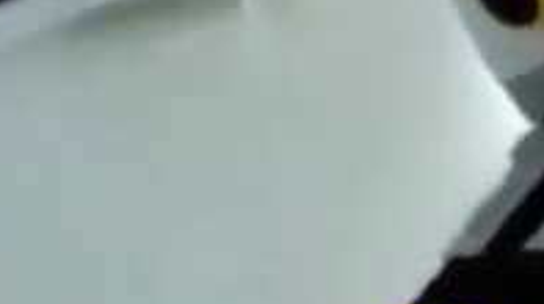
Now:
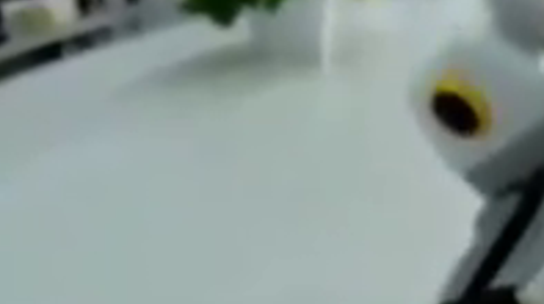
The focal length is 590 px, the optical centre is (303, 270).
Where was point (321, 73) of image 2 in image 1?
[241, 16]
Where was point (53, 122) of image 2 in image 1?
out of view
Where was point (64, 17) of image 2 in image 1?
out of view
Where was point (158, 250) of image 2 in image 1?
out of view
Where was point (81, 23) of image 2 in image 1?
out of view
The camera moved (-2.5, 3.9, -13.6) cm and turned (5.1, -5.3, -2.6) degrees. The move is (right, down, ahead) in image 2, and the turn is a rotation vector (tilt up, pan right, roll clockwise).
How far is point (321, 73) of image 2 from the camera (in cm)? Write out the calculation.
Match in image 1: (241, 16)
Lens distortion: too large to triangulate
Depth by eye ≈ 79.1 cm
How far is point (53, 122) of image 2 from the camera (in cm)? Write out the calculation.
Match in image 1: out of view, so can't triangulate
Depth by eye ≈ 72.6 cm
